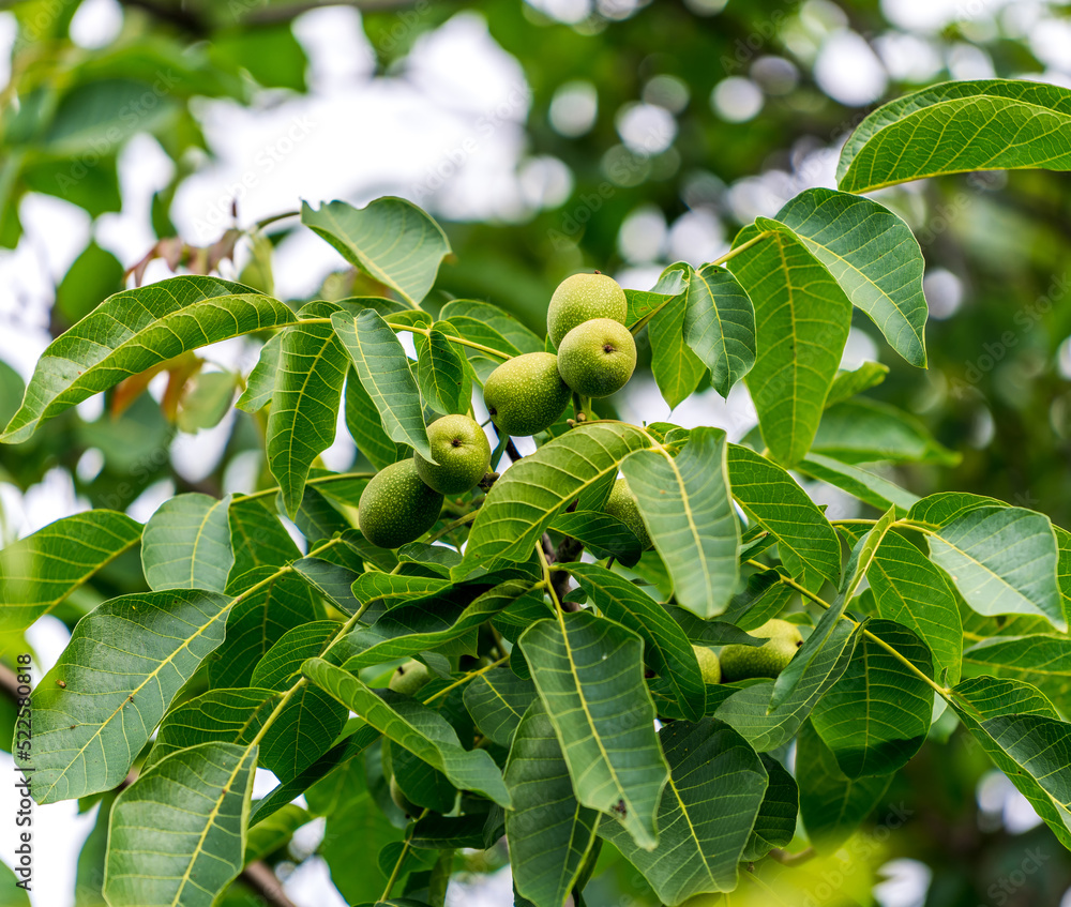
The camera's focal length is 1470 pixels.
What's the z-distance of the leaf stem near (865,633) from the camera?
[A] 436 mm
[B] 165 mm
[C] 708 mm
[D] 269 mm
[C]
What's the z-distance of point (304,337) from the camera?
[A] 730 mm
[B] 373 mm
[A]
What's the z-distance of the green leaf near (601,716) from the camera?
[A] 2216 mm
[B] 332 mm
[C] 1178 mm
[D] 626 mm
[D]
What's the z-distance of point (183,574) from the camera?
[A] 768 mm
[B] 359 mm
[A]
What's the z-distance of the green walnut fruit near (526,394) from the camera?
[A] 1421 mm
[B] 750 mm
[C] 396 mm
[D] 2690 mm
[B]
